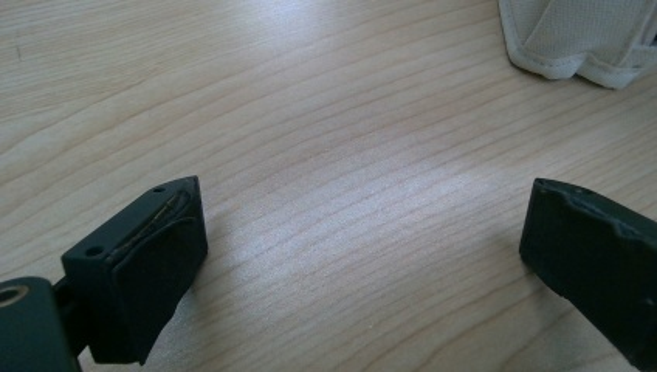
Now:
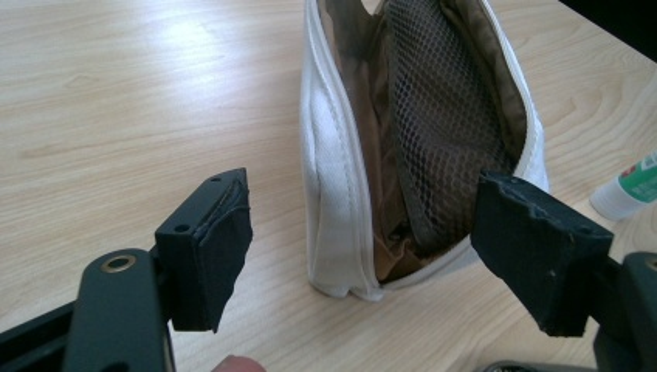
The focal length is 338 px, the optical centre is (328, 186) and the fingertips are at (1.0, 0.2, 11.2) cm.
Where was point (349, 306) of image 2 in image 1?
[575, 94]
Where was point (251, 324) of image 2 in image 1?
[436, 107]
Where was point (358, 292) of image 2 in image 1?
[599, 65]
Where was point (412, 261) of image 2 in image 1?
out of view
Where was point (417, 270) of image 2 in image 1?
out of view
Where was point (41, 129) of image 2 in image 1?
out of view
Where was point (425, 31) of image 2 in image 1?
out of view
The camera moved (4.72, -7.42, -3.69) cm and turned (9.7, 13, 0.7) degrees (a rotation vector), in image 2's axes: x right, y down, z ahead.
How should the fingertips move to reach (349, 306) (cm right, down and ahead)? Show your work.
Same point in image 1: (575, 94)
Lens distortion: small
With the camera's turn undone = (575, 94) rotated by (-9.7, -13, -0.7) degrees = (467, 159)
Disparity in y = 159 - 306 = -147 px
Pixels from centre = 159 - 186 = -27 px
Depth = (focal length · move down - pixels from centre · move ahead) / disparity = (338 · (-7.42) - (-27) · (-3.69)) / (-147) = (-2507.96 - 99.63) / (-147) = -2607.59 / (-147) = 17.7 cm
Right of the camera = (x - centre x) · depth / focal length = (349 - 328) · 17.7 / 338 = 1.1 cm
Down from the camera = (y - centre y) · depth / focal length = (306 - 186) · 17.7 / 338 = 6.3 cm
From the fingertips = (right, down, depth) - fingertips = (1.1, 6.3, 17.7) - (1.0, 0.2, 11.2) = (0.1, 6.1, 6.5) cm
Would the fingertips close on that exact spot? no
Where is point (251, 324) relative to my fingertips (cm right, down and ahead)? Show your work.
Same point in image 1: (436, 107)
Lens distortion: small
With the camera's turn undone = (436, 107) rotated by (-9.7, -13, -0.7) degrees = (354, 167)
Disparity in y = 167 - 324 = -157 px
Pixels from centre = 167 - 186 = -19 px
Depth = (focal length · move down - pixels from centre · move ahead) / disparity = (338 · (-7.42) - (-19) · (-3.69)) / (-157) = (-2507.96 - 70.11) / (-157) = -2578.07 / (-157) = 16.4 cm
Right of the camera = (x - centre x) · depth / focal length = (251 - 328) · 16.4 / 338 = -3.7 cm
Down from the camera = (y - centre y) · depth / focal length = (324 - 186) · 16.4 / 338 = 6.7 cm
From the fingertips = (right, down, depth) - fingertips = (-3.7, 6.7, 16.4) - (1.0, 0.2, 11.2) = (-4.7, 6.5, 5.2) cm
Would the fingertips close on that exact spot? no
